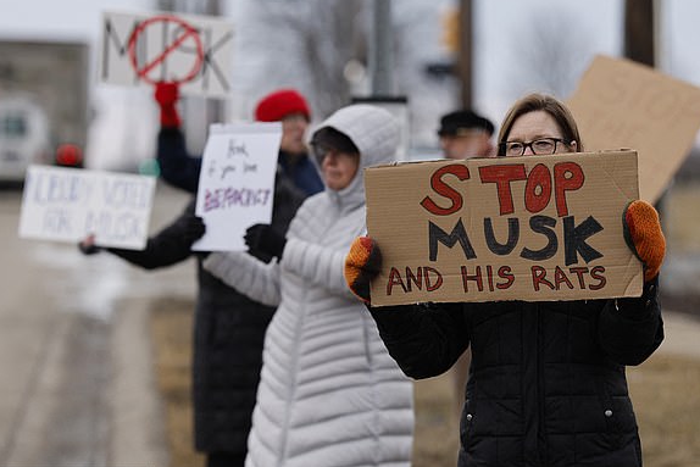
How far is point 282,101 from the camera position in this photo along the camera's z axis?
10938 millimetres

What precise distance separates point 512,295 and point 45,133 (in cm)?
5910

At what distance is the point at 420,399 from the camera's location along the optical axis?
1920cm

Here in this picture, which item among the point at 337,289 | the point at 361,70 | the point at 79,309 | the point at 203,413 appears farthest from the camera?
the point at 361,70

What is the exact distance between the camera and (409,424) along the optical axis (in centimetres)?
878

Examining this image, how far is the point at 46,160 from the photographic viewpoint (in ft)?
211

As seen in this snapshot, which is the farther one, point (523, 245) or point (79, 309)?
point (79, 309)

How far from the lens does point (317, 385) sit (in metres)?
8.59

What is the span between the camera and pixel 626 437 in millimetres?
6425

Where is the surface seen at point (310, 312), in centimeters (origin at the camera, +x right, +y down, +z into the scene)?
(-13, 27, 876)

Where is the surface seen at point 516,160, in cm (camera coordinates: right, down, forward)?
(42, -18, 646)

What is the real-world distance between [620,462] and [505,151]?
3.04 feet

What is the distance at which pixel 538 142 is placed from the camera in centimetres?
663

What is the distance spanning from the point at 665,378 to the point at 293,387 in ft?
39.8

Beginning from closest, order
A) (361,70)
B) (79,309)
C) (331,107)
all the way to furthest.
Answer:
(79,309) → (361,70) → (331,107)

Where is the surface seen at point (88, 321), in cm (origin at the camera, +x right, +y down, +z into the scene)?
(-284, 95, 2798)

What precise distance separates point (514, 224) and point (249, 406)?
427 centimetres

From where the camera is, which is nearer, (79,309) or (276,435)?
(276,435)

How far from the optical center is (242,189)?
9.56m

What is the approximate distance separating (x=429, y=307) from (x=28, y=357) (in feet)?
54.9

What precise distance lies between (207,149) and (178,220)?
0.99 feet

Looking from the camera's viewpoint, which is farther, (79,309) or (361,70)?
(361,70)

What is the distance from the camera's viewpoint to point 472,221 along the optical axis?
6.58 metres
